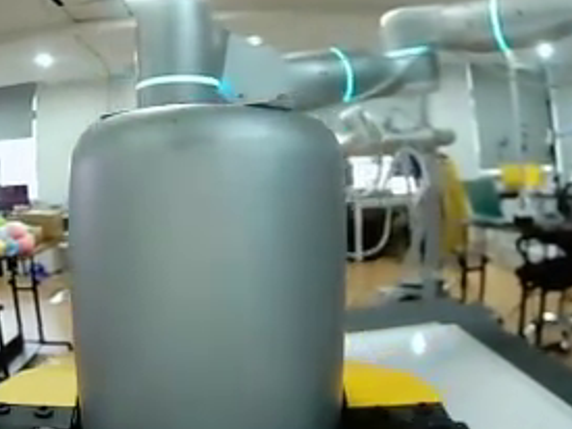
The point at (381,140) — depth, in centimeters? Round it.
174 centimeters
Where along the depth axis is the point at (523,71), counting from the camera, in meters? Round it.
4.36 meters
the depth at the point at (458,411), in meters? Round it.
0.43 meters
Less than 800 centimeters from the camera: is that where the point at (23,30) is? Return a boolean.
true
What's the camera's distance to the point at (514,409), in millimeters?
405 millimeters
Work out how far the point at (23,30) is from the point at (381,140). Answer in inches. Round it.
142 inches
